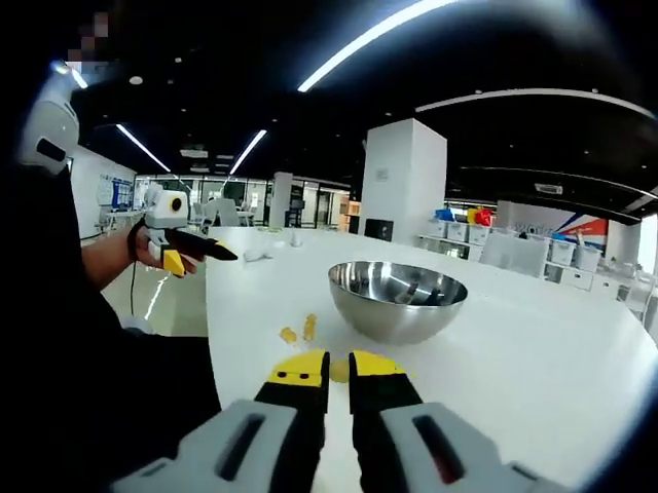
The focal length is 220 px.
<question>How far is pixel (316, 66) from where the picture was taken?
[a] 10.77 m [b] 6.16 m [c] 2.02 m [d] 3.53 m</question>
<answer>[c] 2.02 m</answer>
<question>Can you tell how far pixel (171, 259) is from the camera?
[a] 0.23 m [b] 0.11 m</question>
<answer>[a] 0.23 m</answer>
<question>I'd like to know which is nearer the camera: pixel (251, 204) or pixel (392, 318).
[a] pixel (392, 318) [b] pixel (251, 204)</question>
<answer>[a] pixel (392, 318)</answer>
